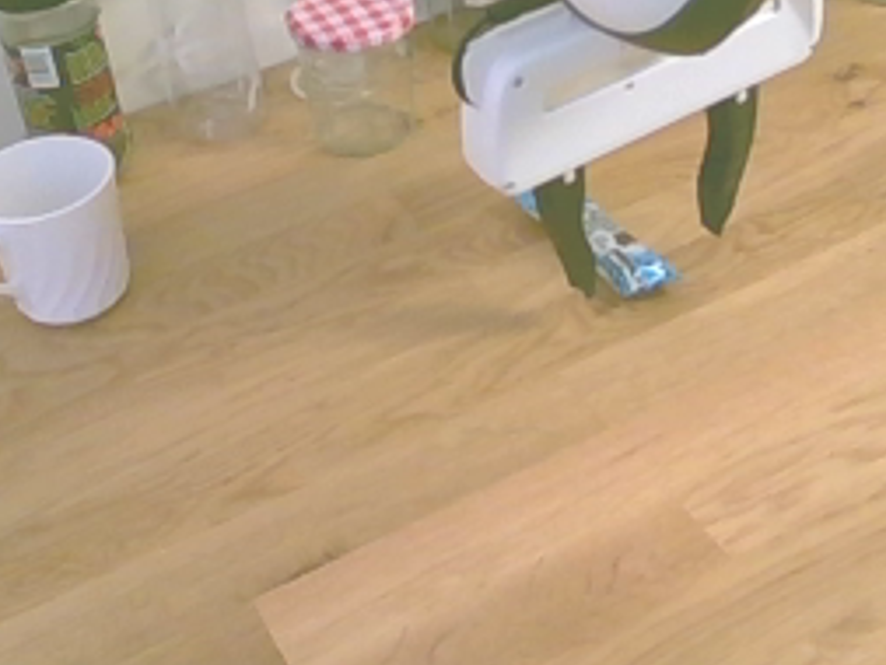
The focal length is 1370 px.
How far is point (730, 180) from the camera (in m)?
0.743
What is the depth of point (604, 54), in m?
0.638
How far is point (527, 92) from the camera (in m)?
0.626
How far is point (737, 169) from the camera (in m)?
0.741
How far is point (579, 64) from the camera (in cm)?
63.4
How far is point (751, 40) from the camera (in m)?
0.683
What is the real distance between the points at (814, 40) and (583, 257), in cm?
16.3
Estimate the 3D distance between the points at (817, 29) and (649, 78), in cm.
10.4
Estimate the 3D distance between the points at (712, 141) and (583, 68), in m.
0.127
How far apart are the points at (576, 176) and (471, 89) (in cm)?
8.4
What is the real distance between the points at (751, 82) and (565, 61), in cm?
12.4
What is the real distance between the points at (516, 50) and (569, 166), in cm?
7.4
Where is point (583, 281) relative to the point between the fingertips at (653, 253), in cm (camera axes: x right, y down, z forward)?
-4.1, 1.4, -2.4
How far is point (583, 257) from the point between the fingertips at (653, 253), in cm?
6.2
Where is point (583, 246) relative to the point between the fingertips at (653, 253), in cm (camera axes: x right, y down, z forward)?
-4.3, -0.5, -4.9
